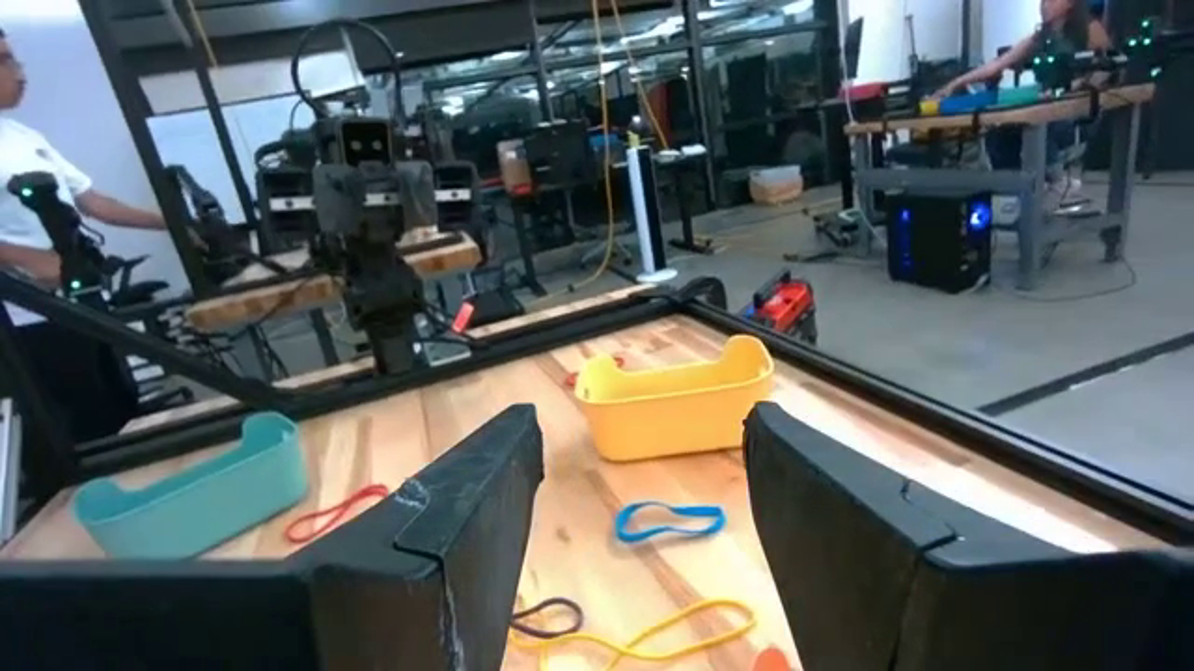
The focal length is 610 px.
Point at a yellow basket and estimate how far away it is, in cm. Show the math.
Location: (668, 410)
Edge pixels: (584, 413), (770, 386)
Size in the image = sqrt((770 - 584)^2 + (413 - 386)^2) = 188 px
True size: about 14.2 cm
Distance = focal length * true size / size in the image = 610 * 14.2 / 188 = 46.1 cm
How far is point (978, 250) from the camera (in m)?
3.098
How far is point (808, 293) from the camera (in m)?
2.342
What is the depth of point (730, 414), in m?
0.455
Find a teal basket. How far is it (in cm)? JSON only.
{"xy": [168, 520], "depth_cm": 44.0}
